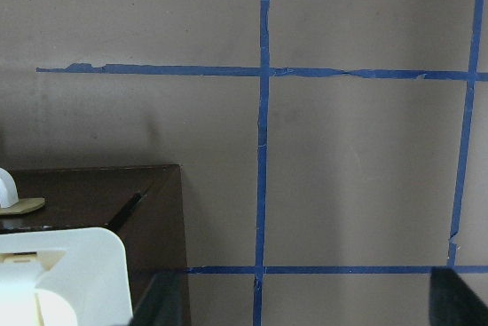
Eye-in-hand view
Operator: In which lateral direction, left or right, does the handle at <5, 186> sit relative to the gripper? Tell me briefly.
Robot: It's left for the handle at <5, 186>.
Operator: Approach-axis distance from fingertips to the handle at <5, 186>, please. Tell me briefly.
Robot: I'd say 18.6 cm.
